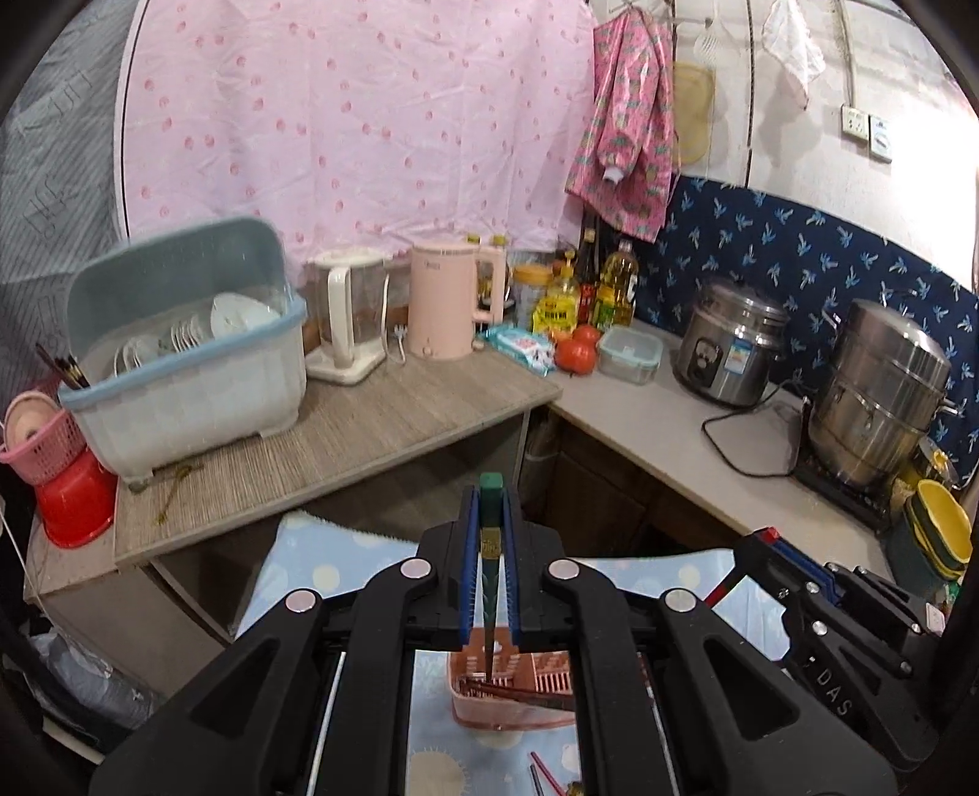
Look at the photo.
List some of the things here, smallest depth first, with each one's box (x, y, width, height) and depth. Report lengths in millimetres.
- glass blender jug: [305, 247, 84, 138]; 590 mm
- silver rice cooker: [674, 280, 114, 128]; 669 mm
- pink electric kettle: [406, 242, 100, 117]; 722 mm
- clear plastic container: [597, 326, 67, 59]; 792 mm
- red tomato: [554, 339, 43, 36]; 801 mm
- red tomato: [572, 325, 30, 23]; 848 mm
- cooking oil bottle: [532, 250, 49, 91]; 889 mm
- clear plastic container: [513, 263, 39, 68]; 902 mm
- cooking oil bottle: [592, 239, 47, 93]; 935 mm

